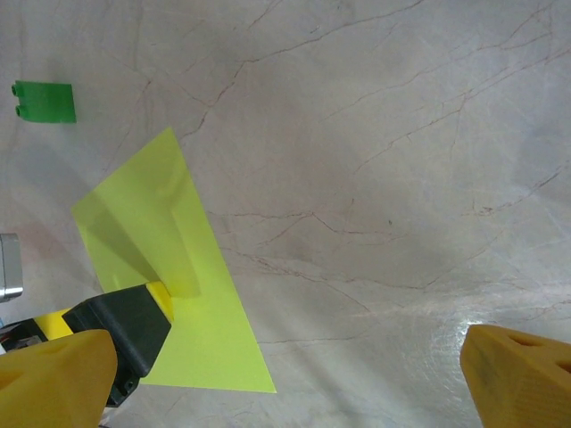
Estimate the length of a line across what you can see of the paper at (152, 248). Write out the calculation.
Real size: about 18.7 cm
Edges: (120, 167), (208, 387)
Size in the image = sqrt((208 - 120)^2 + (387 - 167)^2) = 237 px
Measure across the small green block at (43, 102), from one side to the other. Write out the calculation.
Real size: about 3.1 cm
Edges: (42, 122), (45, 83)
Size in the image = sqrt((45 - 42)^2 + (122 - 83)^2) = 39 px
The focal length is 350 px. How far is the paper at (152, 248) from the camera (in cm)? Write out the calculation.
Distance = focal length * real size / size in the image = 350 * 18.7 / 237 = 27.6 cm
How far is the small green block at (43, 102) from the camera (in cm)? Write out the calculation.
Distance = focal length * real size / size in the image = 350 * 3.1 / 39 = 27.8 cm
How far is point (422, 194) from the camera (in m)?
0.145
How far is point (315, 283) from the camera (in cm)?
18.9
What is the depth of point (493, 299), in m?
0.139
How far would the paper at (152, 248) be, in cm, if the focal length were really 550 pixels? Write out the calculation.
Distance = focal length * real size / size in the image = 550 * 18.7 / 237 = 43.4 cm
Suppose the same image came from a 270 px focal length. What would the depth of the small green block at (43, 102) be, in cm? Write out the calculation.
Distance = focal length * real size / size in the image = 270 * 3.1 / 39 = 21.5 cm
